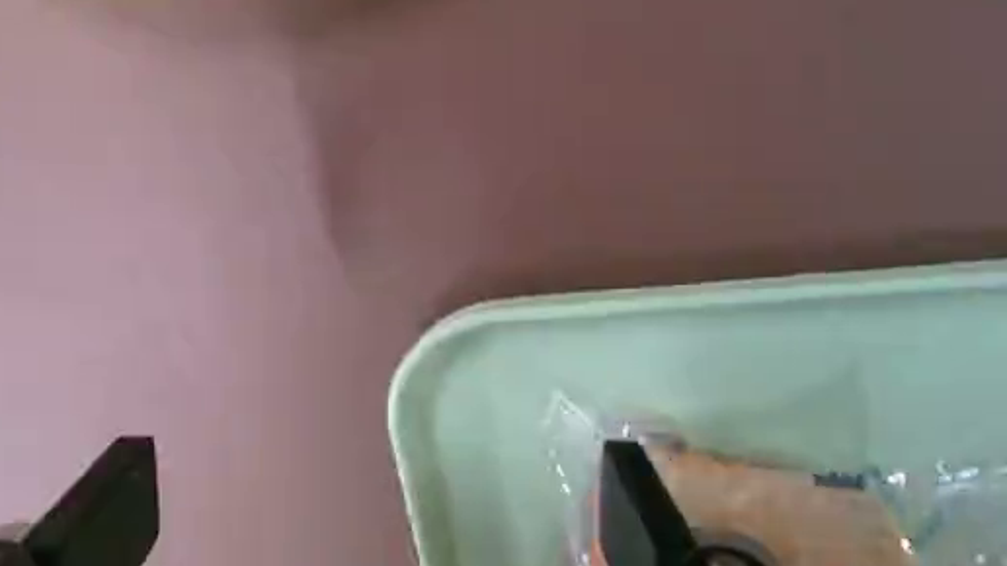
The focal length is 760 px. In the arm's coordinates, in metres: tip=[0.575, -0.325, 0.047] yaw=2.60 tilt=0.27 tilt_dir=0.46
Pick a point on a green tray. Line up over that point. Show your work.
Green tray: at (894, 369)
Spot straight below the gripper: (417, 345)
Error right in the picture ≈ 0.117 m
Error up in the picture ≈ 0.000 m
Picture right, in the arm's axes = (cos(yaw), sin(yaw)) = (cos(2.60), sin(2.60)) = (-0.857, 0.516)
Picture up, in the arm's axes = (-sin(yaw), cos(yaw)) = (-0.516, -0.857)
Move = error right × picture right + error up × picture up = 0.117 × (-0.857, 0.516) + 0.000 × (-0.516, -0.857) = (-0.100, 0.060) m
New position = tip + move = (0.575, -0.325) + (-0.100, 0.060) = (0.475, -0.265) m
Length of the move = √((-0.100)² + 0.060²) = 0.117 m
Lined up before moving (within 0.02 m)? 0.117 ≥ 0.02, so no
